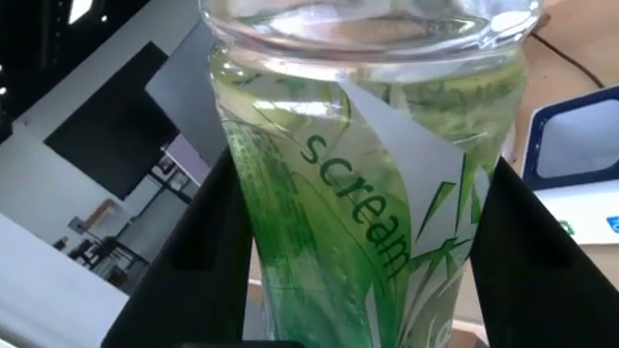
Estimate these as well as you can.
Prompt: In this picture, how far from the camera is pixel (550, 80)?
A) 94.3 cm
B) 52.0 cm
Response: B

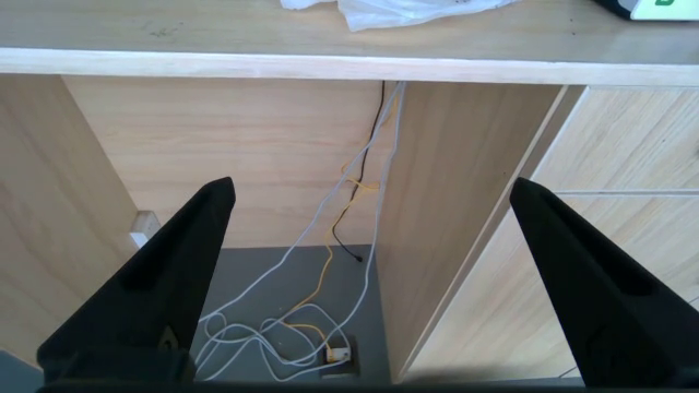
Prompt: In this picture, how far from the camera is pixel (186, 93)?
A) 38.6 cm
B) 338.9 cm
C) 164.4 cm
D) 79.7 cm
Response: D

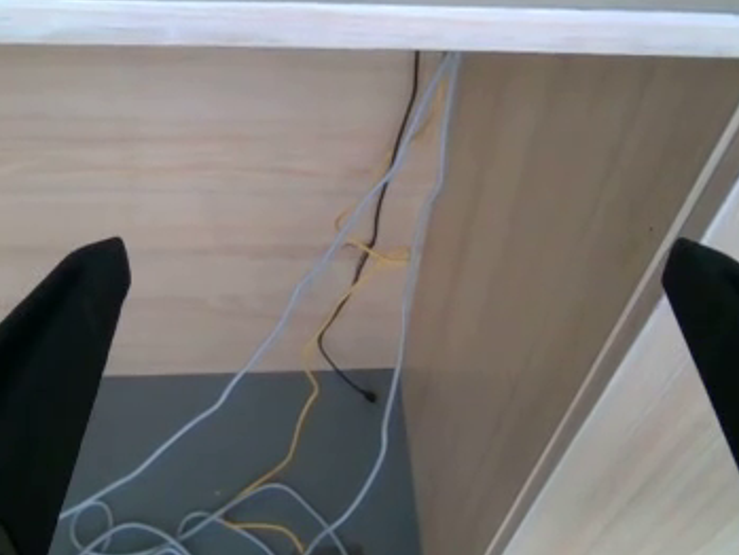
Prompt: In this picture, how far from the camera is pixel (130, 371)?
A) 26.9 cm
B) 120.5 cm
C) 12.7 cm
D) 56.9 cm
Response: B

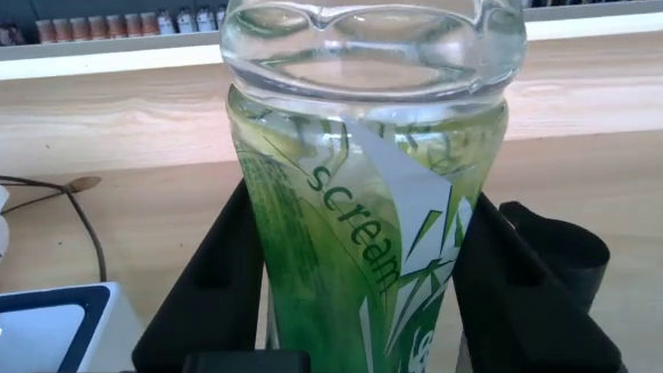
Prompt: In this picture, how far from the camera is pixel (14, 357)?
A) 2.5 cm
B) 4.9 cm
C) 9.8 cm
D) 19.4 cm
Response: D

